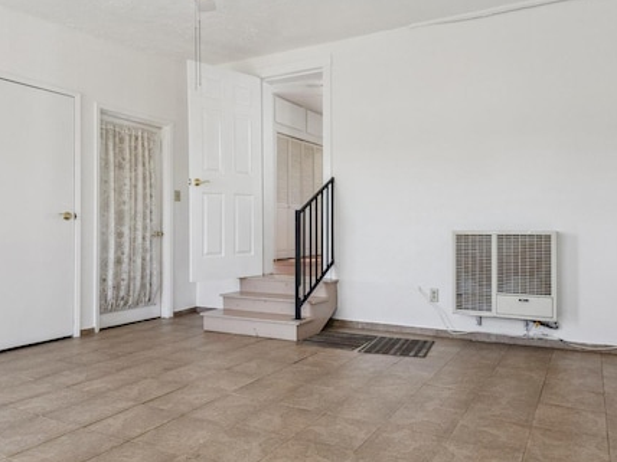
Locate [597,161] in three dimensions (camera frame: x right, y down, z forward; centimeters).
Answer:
(214, -51, 317)

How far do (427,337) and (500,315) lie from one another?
27.7 inches

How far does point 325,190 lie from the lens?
14.1 feet

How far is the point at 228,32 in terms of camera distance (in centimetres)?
426

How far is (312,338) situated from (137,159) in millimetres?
2557

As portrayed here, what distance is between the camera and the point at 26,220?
400 cm

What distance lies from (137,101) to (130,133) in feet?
1.04

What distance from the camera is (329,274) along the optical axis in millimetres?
4368

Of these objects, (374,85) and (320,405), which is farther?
(374,85)

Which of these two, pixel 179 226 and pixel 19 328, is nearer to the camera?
pixel 19 328

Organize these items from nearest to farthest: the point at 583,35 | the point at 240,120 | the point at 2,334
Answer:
the point at 583,35, the point at 2,334, the point at 240,120

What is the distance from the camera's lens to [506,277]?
3.33m

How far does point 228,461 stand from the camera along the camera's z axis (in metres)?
1.90

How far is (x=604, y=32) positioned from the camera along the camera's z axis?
124 inches

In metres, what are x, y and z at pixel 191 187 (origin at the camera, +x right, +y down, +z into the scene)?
(-1.03, -0.39, 4.30)

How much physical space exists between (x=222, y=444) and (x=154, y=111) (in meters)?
3.74

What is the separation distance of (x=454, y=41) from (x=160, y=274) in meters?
3.68

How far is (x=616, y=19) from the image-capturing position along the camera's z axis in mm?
3111

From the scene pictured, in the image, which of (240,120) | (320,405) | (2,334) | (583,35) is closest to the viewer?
(320,405)

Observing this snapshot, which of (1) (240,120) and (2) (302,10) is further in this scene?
(1) (240,120)

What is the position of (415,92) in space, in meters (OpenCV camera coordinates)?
(0.95, -1.21, 3.94)

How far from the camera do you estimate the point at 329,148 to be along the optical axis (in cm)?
440

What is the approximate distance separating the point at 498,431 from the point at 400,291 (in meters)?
2.02
